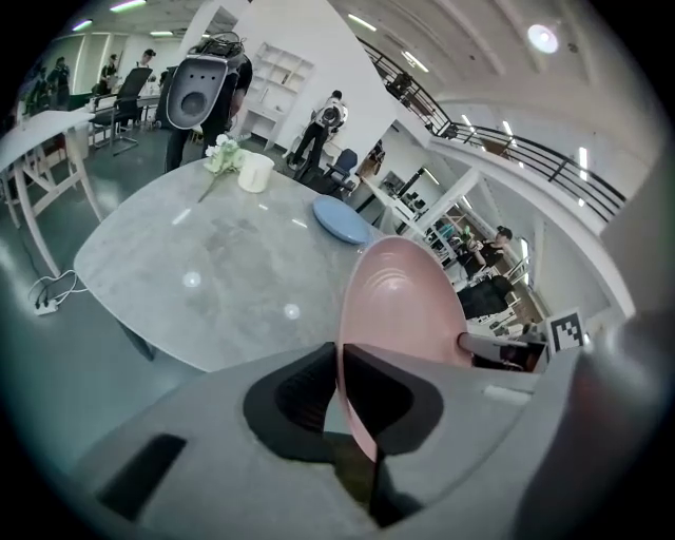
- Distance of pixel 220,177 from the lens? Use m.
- 0.368 m
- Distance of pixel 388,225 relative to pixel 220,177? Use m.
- 1.129 m
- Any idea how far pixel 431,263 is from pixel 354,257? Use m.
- 0.324 m
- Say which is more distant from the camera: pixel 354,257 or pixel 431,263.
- Pixel 354,257
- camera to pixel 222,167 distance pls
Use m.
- 0.356 m
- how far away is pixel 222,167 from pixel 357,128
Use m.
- 3.561 m
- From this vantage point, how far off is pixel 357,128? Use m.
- 2.686 m
